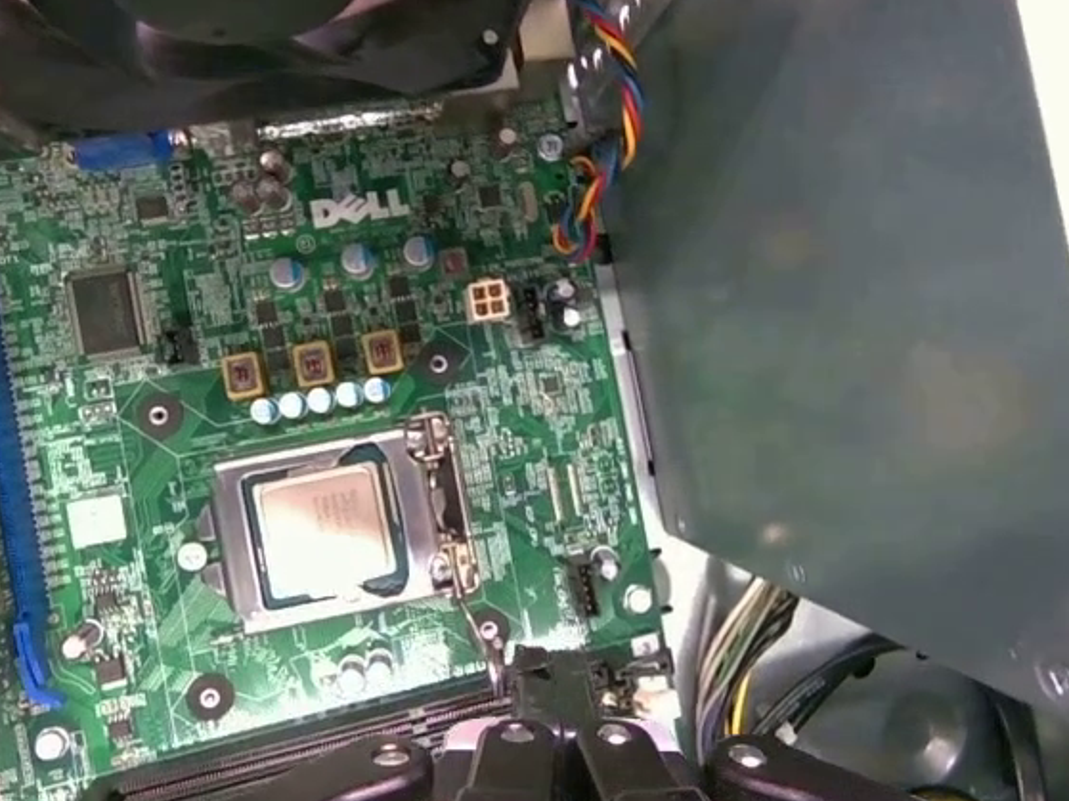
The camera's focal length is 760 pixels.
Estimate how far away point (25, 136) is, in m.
0.188
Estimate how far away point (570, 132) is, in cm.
22.2
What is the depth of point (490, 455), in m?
0.213
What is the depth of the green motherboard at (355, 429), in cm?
20.3
